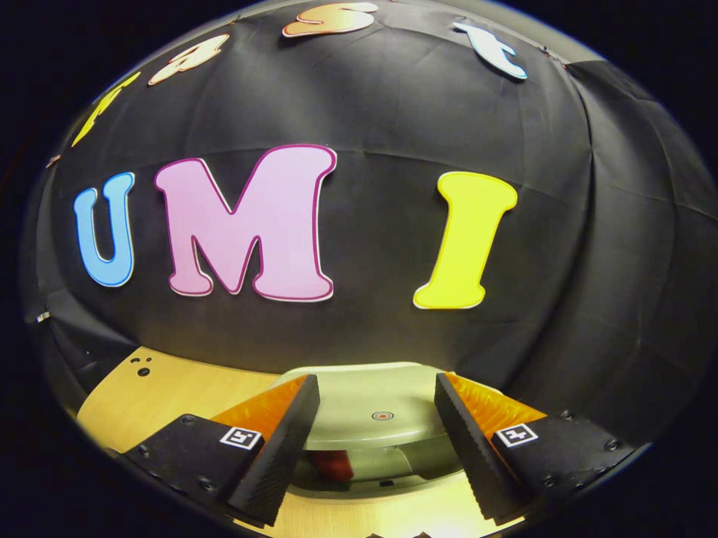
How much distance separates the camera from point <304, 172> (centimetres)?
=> 35.1
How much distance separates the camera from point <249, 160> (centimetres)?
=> 33.3
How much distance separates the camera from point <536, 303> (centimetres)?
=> 47.0
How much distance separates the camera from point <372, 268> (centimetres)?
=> 42.6
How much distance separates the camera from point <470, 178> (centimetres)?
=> 35.2
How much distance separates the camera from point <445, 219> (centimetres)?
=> 38.8
